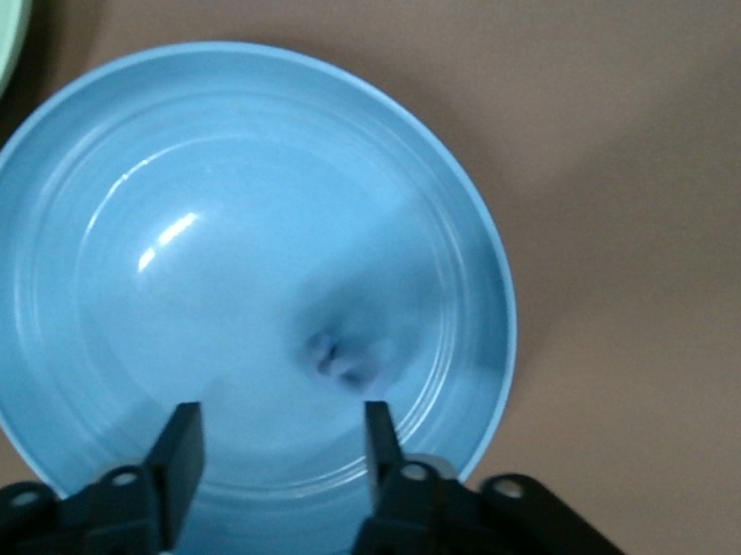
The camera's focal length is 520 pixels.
To line the gripper up with the blue plate located at <220, 224>, it needs to move 24 mm to the left.
To line the gripper up with the blue plate located at <220, 224> in its own frame, it must move 61 mm up.
